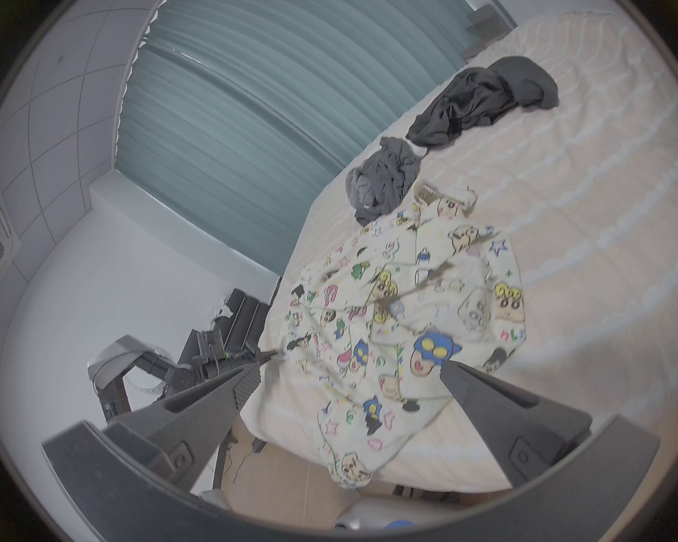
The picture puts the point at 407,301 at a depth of ten inches.
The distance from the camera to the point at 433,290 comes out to nine inches.
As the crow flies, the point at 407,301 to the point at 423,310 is one inch.
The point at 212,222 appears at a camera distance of seventy-nine inches.
